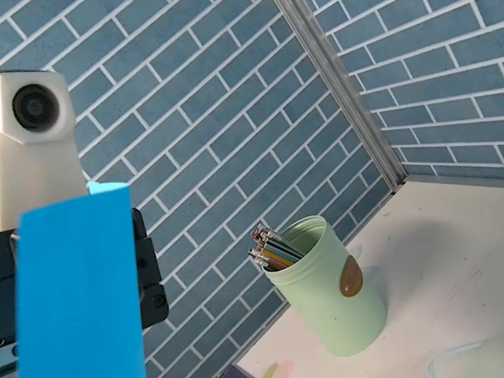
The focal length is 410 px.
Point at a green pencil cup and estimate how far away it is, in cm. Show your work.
Pixel: (326, 289)
Edges: (297, 311), (356, 262)
Size in the image = sqrt((356 - 297)^2 + (311 - 262)^2) = 77 px
Physical size ≈ 9.7 cm
Distance = focal length * physical size / size in the image = 410 * 9.7 / 77 = 51.6 cm
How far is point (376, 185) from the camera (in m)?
0.88
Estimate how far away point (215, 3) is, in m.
0.71
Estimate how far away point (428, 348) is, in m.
0.49
